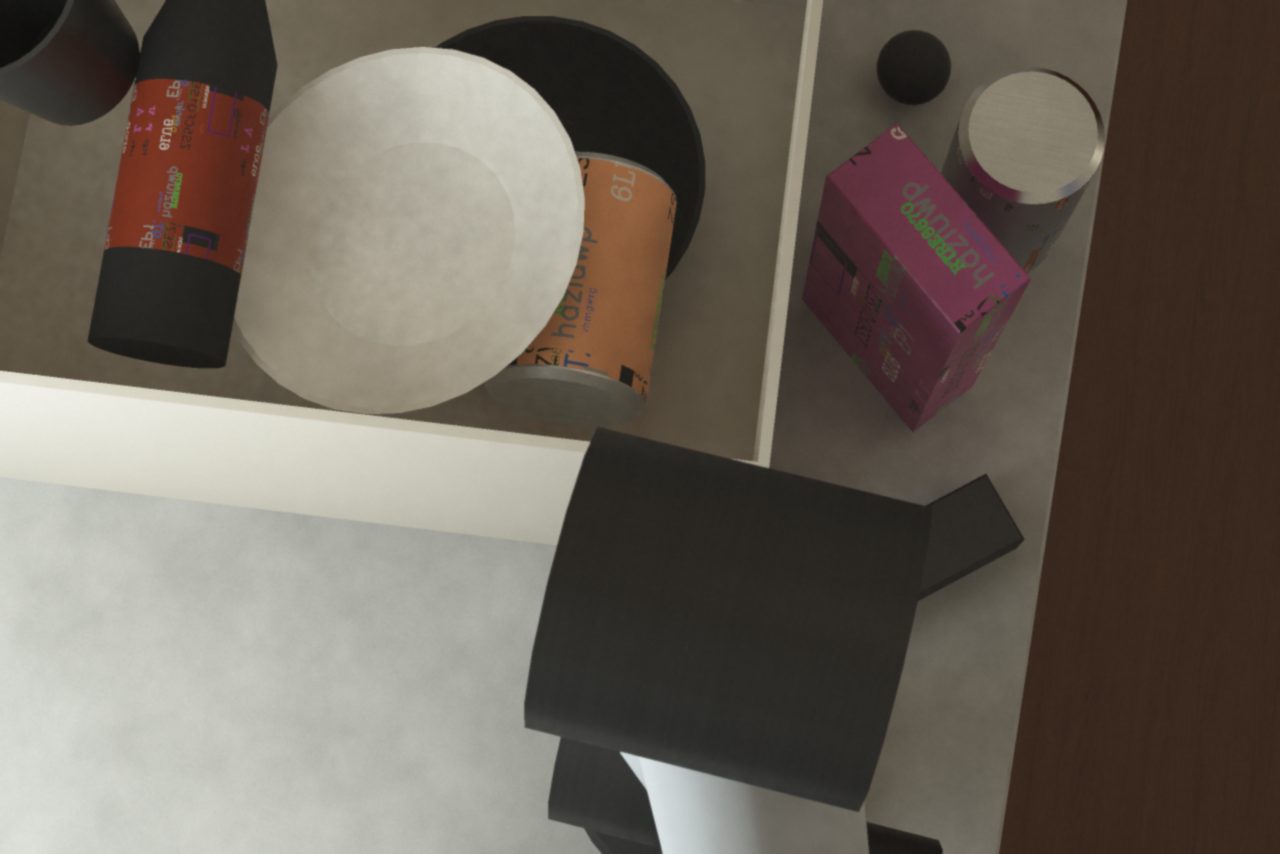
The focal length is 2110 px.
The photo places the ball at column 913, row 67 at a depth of one hundred five centimetres.
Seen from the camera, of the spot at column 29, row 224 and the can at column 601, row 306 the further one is the spot at column 29, row 224.
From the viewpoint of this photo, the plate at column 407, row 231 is ninety-six centimetres away.
